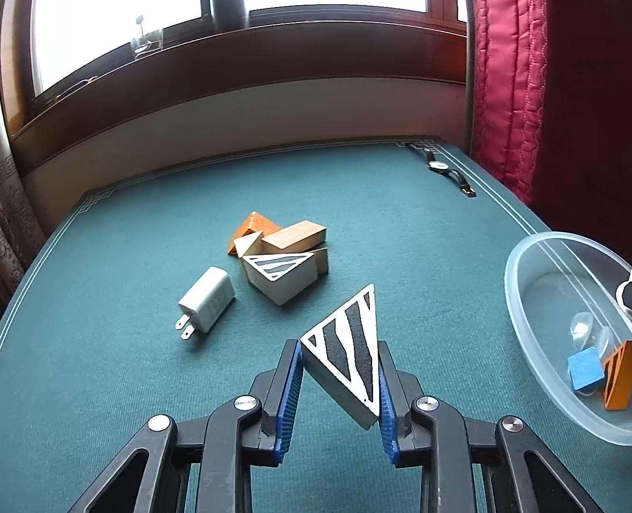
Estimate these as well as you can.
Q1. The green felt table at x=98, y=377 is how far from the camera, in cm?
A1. 17 centimeters

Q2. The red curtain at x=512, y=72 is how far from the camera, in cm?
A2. 28 centimeters

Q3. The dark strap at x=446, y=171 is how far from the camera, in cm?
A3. 38 centimeters

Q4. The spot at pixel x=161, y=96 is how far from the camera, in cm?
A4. 40 centimeters

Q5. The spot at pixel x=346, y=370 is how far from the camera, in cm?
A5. 9 centimeters

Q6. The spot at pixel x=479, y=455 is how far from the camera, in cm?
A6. 6 centimeters

